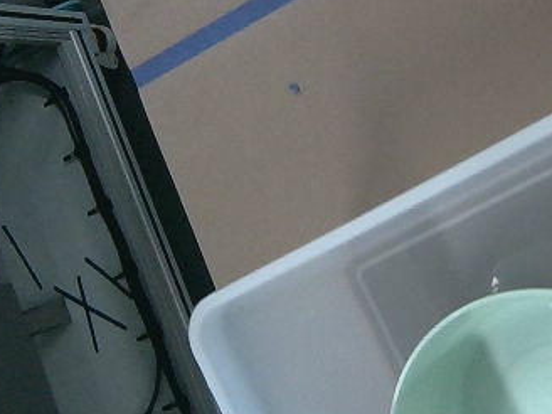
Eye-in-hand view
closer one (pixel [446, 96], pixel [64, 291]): pixel [446, 96]
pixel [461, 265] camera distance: 13 in
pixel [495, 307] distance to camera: 12 in
